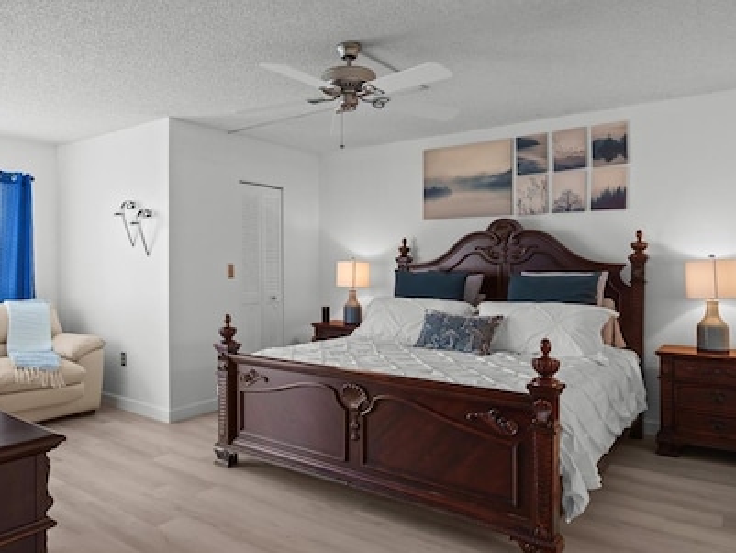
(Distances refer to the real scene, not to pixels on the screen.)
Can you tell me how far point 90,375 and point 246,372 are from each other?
1966 millimetres

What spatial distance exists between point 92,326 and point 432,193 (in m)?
3.34

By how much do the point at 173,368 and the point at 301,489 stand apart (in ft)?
6.08

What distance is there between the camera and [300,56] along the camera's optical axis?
130 inches

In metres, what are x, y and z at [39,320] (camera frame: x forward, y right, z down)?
(4.98, -2.84, 0.38)

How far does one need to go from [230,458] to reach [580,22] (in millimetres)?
3112

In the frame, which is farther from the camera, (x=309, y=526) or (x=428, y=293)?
(x=428, y=293)

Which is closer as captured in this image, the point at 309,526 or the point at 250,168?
the point at 309,526

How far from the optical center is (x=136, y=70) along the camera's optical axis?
3.51m

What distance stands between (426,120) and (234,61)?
1878mm

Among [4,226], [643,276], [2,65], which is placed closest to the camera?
[2,65]

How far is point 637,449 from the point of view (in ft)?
13.7

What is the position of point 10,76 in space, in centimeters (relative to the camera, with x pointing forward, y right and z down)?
(353, -221, -123)

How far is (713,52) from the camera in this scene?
3448 millimetres

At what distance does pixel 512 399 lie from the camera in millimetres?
2634

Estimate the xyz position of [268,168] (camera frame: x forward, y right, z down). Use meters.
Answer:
(5.63, -0.95, -1.03)

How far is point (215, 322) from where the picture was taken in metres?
5.08

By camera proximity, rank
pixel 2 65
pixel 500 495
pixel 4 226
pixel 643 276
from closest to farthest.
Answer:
pixel 500 495
pixel 2 65
pixel 643 276
pixel 4 226

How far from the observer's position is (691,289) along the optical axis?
3.98m

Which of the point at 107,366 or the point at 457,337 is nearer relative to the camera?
the point at 457,337

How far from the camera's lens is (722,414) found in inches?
152

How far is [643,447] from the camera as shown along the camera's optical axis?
423 cm

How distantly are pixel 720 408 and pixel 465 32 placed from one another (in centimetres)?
278
